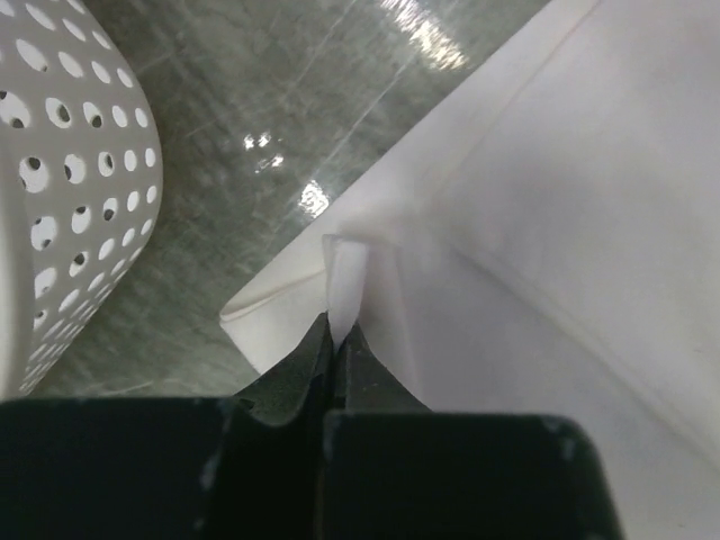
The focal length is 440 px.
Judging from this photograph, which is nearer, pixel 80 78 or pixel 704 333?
pixel 80 78

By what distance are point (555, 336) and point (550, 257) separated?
0.092 feet

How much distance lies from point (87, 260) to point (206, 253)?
5.3cm

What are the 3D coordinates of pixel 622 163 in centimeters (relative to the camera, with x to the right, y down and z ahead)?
(7.6, -3.1, 12.6)

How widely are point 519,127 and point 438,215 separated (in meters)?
0.035

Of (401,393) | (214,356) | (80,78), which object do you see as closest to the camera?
(401,393)

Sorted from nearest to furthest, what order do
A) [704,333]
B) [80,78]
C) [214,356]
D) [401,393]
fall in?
[401,393] → [80,78] → [704,333] → [214,356]

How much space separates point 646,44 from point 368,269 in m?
0.100

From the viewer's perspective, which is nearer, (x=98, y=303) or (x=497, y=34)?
(x=497, y=34)

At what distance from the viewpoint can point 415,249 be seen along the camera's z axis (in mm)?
145

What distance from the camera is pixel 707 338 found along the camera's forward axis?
13.7 centimetres

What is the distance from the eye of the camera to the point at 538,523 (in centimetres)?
2.9

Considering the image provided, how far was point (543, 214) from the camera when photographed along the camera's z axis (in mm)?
134

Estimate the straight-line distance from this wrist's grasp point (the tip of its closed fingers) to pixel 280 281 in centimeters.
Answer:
2.8

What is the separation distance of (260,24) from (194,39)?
0.023 metres

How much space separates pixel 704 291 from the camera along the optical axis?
0.133 metres

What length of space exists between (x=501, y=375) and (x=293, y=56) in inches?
4.94

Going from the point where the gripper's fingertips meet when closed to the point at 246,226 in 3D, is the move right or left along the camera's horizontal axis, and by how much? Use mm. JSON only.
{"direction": "left", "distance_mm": 33}

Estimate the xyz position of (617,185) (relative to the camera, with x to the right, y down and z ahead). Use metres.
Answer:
(0.076, -0.026, 0.128)

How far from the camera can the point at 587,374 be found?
0.148 m

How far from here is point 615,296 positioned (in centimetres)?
13.8

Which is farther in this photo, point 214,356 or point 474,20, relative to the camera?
point 214,356

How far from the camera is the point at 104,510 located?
2.9 centimetres

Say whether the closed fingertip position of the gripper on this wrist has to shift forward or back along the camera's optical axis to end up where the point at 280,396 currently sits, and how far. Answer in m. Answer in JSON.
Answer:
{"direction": "back", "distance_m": 0.069}

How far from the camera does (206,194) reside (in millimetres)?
153

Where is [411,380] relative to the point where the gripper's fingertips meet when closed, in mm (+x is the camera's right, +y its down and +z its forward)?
(25, 22, 13)

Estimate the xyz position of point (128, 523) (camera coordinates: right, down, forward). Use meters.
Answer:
(-0.016, 0.017, 0.029)
